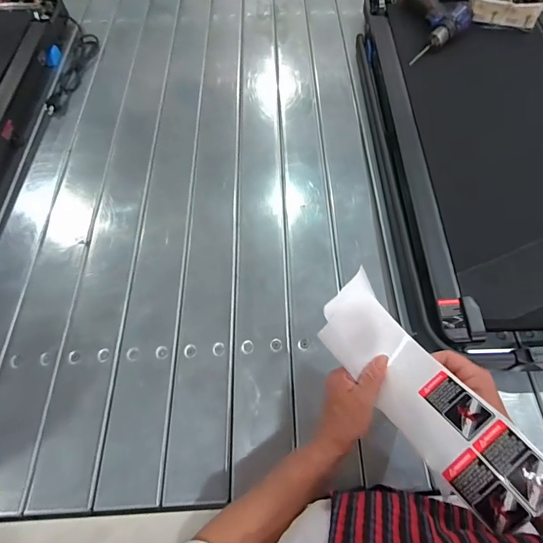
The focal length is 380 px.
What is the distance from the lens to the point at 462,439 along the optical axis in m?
0.33

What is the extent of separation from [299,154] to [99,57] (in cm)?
71.9

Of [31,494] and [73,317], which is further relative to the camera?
[73,317]

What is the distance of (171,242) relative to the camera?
31.23 inches

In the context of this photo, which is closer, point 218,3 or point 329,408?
point 329,408

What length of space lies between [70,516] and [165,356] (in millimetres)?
253

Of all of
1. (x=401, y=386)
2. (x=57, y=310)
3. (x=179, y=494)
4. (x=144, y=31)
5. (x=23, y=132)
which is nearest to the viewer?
(x=401, y=386)

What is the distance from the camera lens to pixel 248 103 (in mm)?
985

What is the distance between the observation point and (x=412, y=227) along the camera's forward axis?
0.70 meters

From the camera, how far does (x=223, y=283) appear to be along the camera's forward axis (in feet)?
2.42

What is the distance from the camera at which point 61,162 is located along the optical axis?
94.4 centimetres

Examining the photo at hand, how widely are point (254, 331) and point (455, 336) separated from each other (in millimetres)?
337

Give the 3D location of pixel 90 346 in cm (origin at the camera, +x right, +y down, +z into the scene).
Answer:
(-32.0, 13.3, 69.5)

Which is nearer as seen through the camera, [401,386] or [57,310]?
[401,386]

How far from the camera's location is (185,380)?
659 millimetres

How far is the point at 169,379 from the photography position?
0.66 m

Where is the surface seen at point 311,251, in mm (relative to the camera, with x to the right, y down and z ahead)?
(83, -42, 763)

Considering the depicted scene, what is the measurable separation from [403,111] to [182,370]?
722 mm

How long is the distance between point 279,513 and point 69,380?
46.2cm

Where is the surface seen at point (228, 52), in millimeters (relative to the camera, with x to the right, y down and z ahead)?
(-126, -644, 1090)

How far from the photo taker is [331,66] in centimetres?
105.6

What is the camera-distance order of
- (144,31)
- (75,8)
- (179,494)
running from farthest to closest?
(75,8), (144,31), (179,494)

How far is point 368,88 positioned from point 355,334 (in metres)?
0.79
